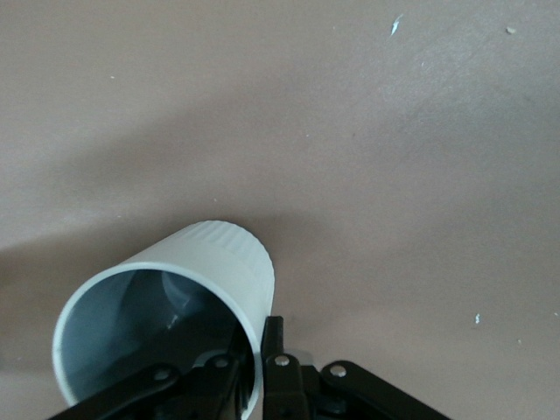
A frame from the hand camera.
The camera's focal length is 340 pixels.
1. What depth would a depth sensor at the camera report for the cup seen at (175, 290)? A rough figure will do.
approx. 21 cm
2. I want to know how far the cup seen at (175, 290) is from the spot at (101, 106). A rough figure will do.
approx. 12 cm
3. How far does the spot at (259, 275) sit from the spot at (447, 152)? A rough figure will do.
approx. 13 cm
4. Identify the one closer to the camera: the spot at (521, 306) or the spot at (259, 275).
the spot at (259, 275)
